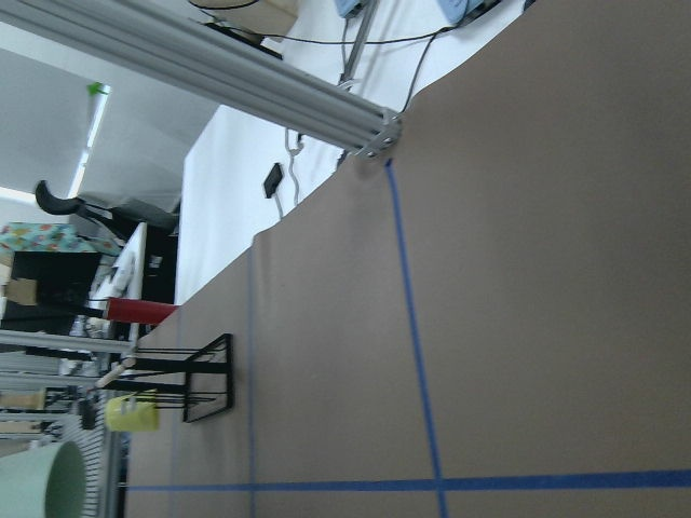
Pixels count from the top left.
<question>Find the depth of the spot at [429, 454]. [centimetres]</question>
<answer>about 48.4 centimetres</answer>
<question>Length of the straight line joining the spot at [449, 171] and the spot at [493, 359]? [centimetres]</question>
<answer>about 20.3 centimetres</answer>
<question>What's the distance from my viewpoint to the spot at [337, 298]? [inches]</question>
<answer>about 26.6 inches</answer>
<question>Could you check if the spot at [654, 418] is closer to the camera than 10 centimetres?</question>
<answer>no</answer>
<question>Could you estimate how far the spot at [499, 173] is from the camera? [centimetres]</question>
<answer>about 46.4 centimetres</answer>
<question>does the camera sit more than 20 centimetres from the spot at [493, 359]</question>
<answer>yes</answer>
